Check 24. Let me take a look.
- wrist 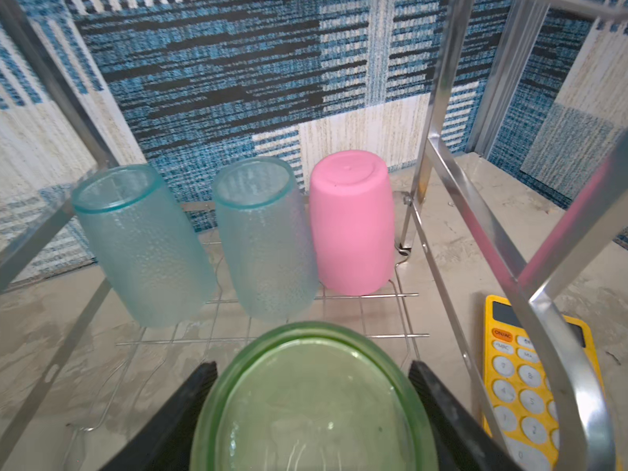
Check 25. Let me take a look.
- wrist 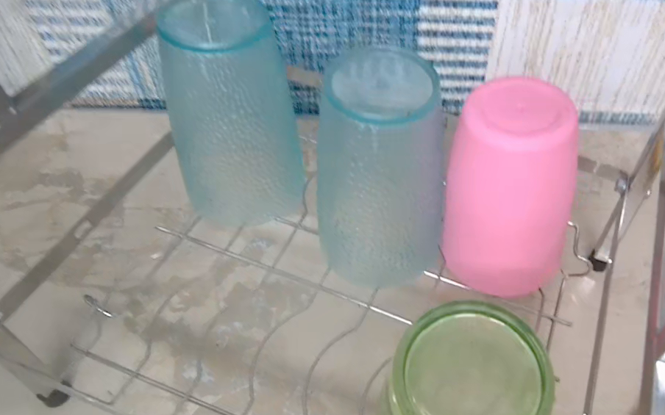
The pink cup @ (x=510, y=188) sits 9.5 inches from the camera.
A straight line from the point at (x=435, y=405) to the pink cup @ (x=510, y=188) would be 4.6 inches long.
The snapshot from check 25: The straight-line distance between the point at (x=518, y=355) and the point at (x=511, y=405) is 0.8 inches.
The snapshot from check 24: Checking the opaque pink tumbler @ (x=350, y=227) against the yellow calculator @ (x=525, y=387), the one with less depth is the opaque pink tumbler.
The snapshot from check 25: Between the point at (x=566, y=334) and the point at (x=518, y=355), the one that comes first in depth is the point at (x=518, y=355).
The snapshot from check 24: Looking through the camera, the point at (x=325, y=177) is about 7.8 inches away.
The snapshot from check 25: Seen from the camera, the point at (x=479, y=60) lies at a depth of 18.5 inches.
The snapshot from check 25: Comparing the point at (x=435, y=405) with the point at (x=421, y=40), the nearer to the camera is the point at (x=435, y=405).
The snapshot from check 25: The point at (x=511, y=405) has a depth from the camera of 6.5 inches.
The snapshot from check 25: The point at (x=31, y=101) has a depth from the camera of 11.0 inches.
